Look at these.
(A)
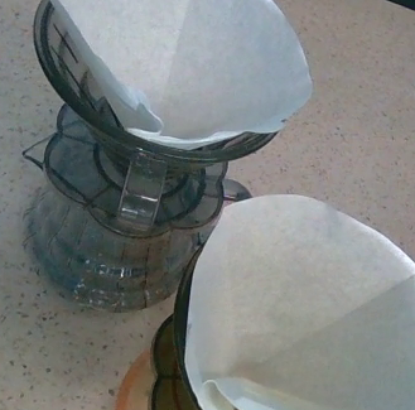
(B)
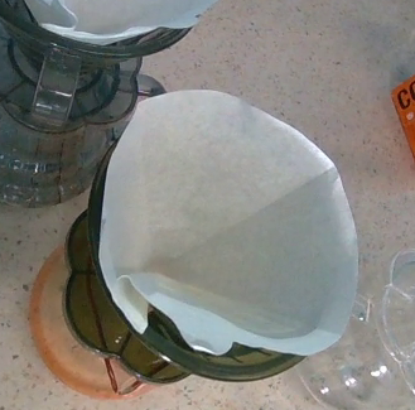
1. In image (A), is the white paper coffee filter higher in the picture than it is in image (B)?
No.
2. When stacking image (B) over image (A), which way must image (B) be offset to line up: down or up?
Down.
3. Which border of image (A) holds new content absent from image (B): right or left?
Left.
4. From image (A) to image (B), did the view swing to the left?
No.
